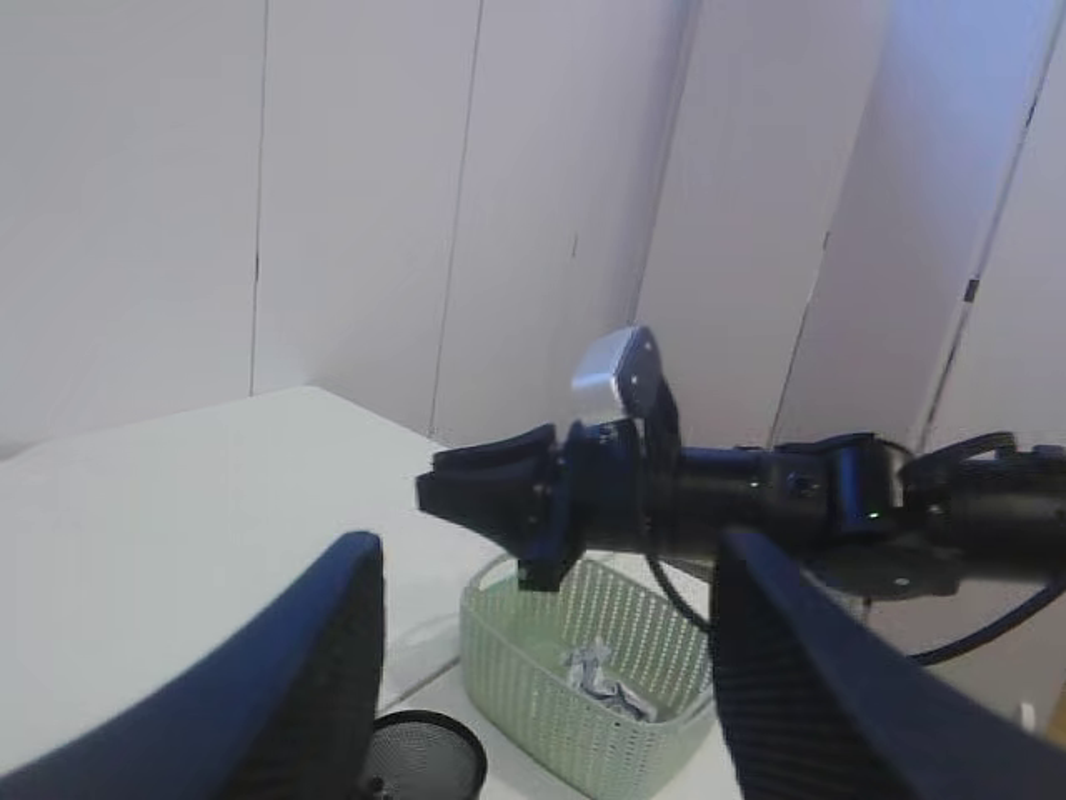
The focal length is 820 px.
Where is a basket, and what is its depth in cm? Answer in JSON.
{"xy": [612, 757], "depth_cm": 59.5}
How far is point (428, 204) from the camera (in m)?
1.429
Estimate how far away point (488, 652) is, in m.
0.654
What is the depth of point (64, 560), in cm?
80.5
